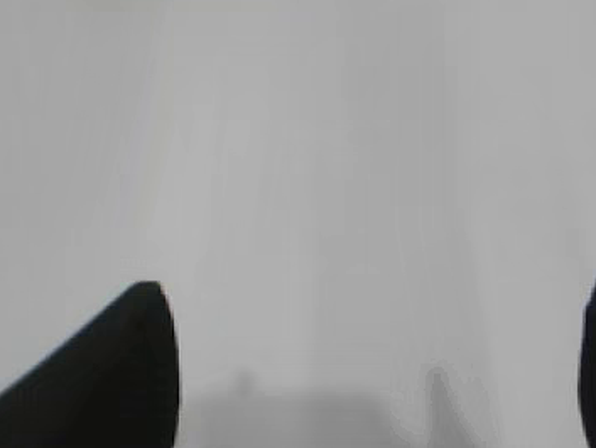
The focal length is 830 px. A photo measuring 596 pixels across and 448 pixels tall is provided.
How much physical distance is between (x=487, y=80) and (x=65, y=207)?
0.18 metres

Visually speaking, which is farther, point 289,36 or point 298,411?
point 289,36

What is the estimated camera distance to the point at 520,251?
0.32 metres

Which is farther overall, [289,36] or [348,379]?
[289,36]

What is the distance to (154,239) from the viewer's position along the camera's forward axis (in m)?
0.33

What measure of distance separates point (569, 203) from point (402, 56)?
4.05 inches

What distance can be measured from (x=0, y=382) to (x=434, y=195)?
0.562ft

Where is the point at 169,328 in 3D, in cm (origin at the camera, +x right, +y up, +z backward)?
(-1.7, -1.4, -11.9)

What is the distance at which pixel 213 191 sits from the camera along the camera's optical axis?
13.35 inches

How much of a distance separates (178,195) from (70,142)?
5.4cm

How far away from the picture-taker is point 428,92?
0.36m

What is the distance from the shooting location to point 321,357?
30.1cm

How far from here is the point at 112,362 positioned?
0.321ft

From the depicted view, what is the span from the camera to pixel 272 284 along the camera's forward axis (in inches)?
12.46

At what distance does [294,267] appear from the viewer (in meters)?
0.32

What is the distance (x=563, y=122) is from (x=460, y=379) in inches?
4.96

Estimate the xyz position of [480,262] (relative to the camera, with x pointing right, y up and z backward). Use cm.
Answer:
(7.0, -1.5, -31.5)

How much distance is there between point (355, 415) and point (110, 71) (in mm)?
188

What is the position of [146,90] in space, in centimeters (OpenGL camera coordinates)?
(-6.6, 5.8, -36.8)

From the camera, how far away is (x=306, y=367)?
299 mm
